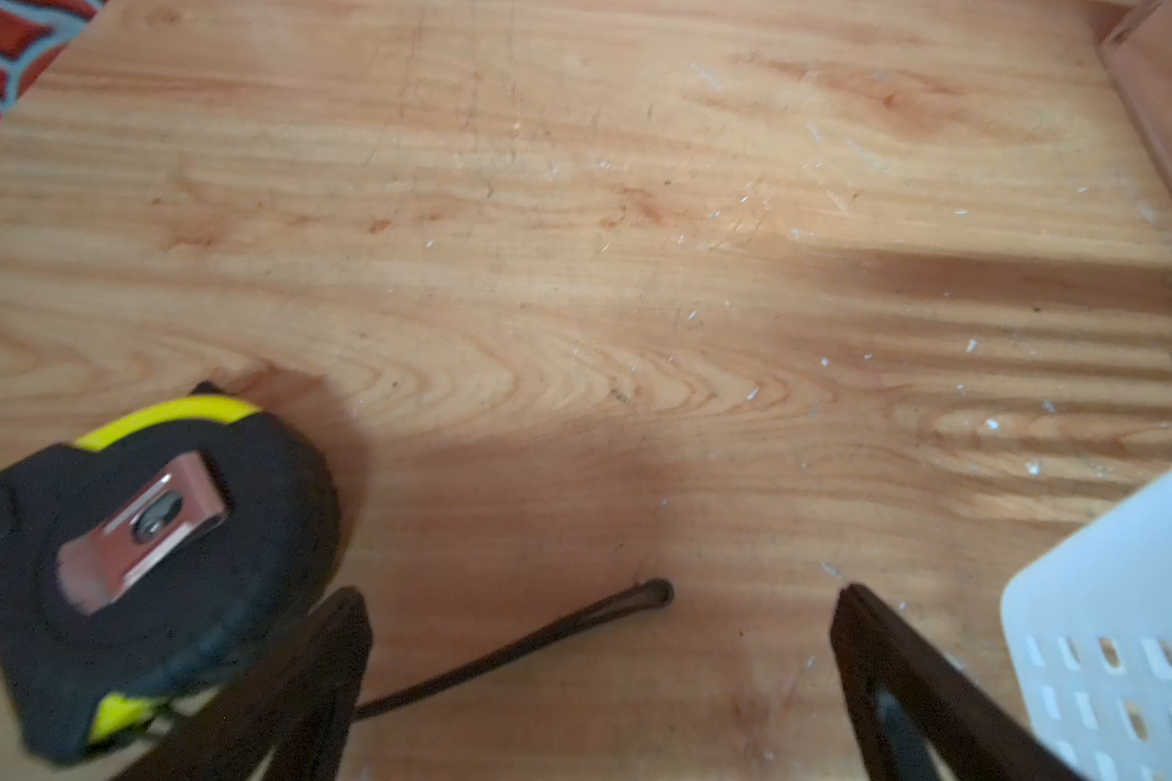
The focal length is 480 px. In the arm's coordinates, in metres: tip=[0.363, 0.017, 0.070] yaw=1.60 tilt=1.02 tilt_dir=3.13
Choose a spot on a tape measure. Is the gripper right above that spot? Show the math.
Tape measure: at (153, 561)
Where the gripper would land: (586, 623)
Offset right in the picture ≈ -0.102 m
Offset up in the picture ≈ 0.010 m
Picture right, in the arm's axes = (cos(yaw), sin(yaw)) = (cos(1.60), sin(1.60)) = (-0.029, 1.000)
Picture up, in the arm's axes = (-sin(yaw), cos(yaw)) = (-1.000, -0.029)
Move = offset right × picture right + offset up × picture up = -0.102 × (-0.029, 1.000) + 0.010 × (-1.000, -0.029) = (-0.007, -0.102) m
Target = tip + move = (0.363, 0.017) + (-0.007, -0.102) = (0.356, -0.085) m
Length of the move = √((-0.007)² + (-0.102)²) = 0.102 m
Lined up (within 0.02 m)? 0.102 ≥ 0.02, so no
